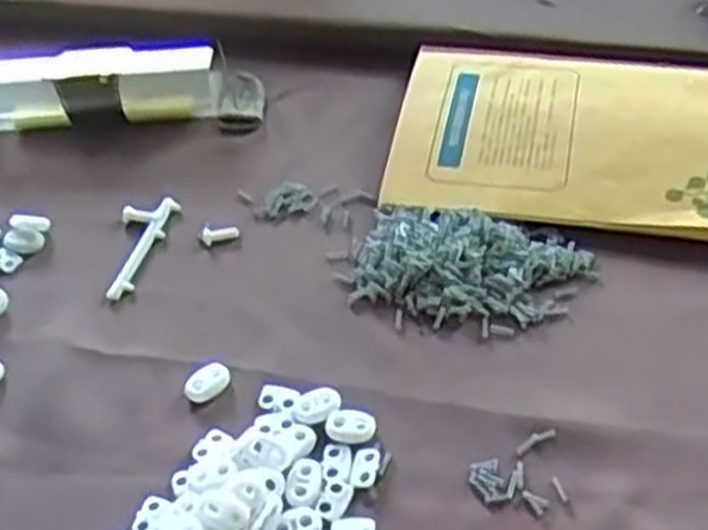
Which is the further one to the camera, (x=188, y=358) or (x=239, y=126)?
(x=239, y=126)

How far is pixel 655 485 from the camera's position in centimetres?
39.5

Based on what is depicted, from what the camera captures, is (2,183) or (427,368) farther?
(2,183)

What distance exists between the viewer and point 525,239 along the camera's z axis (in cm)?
49.6

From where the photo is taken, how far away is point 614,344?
1.474 ft

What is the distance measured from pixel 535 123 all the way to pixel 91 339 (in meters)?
0.28

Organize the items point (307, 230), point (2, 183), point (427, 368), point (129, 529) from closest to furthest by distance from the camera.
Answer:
point (129, 529)
point (427, 368)
point (307, 230)
point (2, 183)

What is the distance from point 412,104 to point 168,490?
0.28m

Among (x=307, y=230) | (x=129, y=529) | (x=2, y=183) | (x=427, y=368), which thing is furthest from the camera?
(x=2, y=183)

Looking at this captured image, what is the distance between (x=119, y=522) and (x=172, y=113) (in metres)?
0.29

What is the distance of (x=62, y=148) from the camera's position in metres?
0.59

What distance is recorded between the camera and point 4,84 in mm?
591

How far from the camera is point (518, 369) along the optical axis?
0.44 meters

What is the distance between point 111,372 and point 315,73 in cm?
25.6

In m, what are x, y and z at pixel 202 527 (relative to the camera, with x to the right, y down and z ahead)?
(-0.063, 0.109, 0.391)

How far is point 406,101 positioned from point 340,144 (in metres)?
0.05

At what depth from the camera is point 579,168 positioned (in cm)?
51.0

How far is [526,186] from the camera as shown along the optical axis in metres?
0.52

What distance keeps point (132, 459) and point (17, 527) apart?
5.5 centimetres

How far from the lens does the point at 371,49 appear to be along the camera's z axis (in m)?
0.62

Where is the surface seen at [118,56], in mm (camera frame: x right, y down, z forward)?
(-149, -132, 596)

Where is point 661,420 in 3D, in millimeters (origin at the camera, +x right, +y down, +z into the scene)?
(137, 69, 417)

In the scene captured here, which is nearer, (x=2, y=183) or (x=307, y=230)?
(x=307, y=230)
